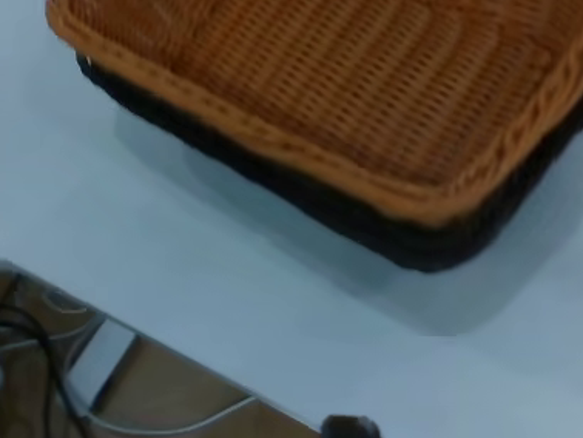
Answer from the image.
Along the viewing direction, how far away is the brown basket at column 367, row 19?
about 614 mm
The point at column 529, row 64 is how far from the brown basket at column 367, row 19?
about 112 mm
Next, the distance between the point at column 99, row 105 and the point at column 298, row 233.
about 192 mm
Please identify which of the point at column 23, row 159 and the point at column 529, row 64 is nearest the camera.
the point at column 529, row 64
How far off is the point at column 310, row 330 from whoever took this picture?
about 571 mm
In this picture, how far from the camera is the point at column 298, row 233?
about 604 mm
